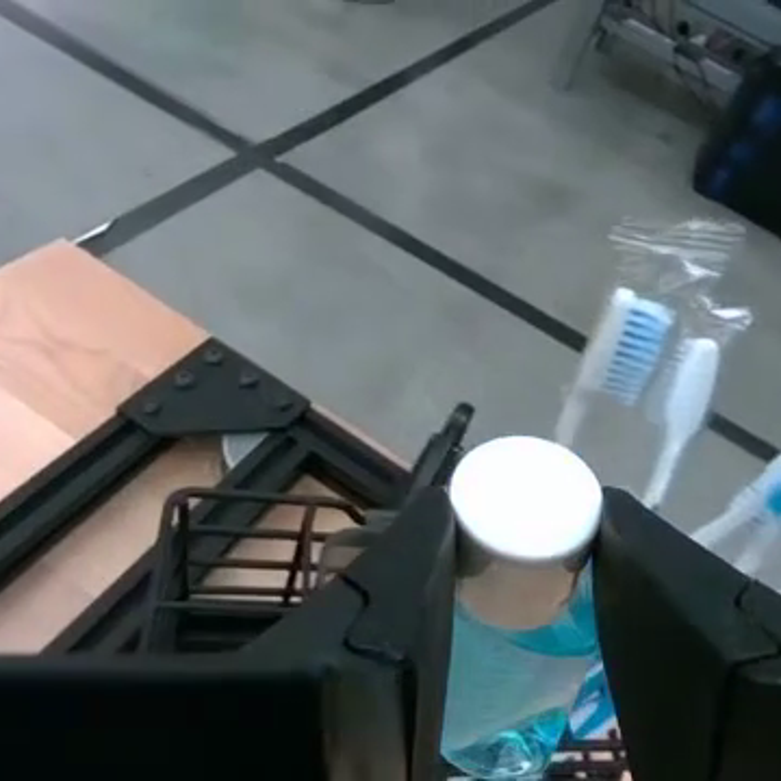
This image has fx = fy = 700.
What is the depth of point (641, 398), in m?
0.190
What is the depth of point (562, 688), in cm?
12.7
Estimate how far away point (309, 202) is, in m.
1.828
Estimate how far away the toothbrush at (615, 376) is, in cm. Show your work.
Actual size ≈ 1.8 cm
Edge pixels: (581, 360), (642, 389)
Apparent size = √((642 − 581)² + (389 − 360)²) = 68 px
Depth = focal length × actual size / apparent size = 700 × 1.8 / 68 = 18.5 cm
